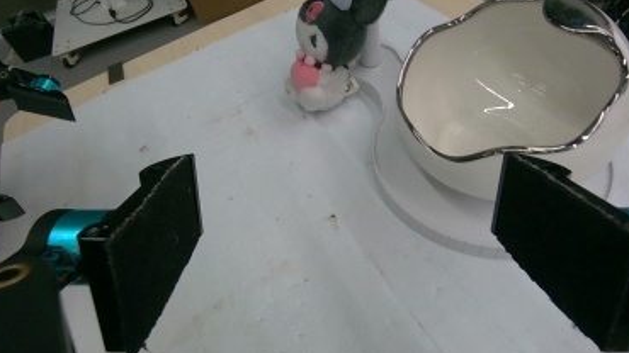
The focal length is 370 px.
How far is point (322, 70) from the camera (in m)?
0.32
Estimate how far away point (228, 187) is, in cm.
31.6
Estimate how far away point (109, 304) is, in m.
0.07
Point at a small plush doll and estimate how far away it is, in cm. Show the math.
Position in the image: (344, 7)
Endpoints: (297, 21), (360, 46)
Apparent size = sqrt((360 - 297)**2 + (46 - 21)**2) = 68 px
Real size ~ 5.7 cm
Distance = focal length * real size / apparent size = 370 * 5.7 / 68 = 31.0 cm
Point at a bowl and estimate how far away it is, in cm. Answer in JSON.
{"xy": [519, 78], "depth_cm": 26.1}
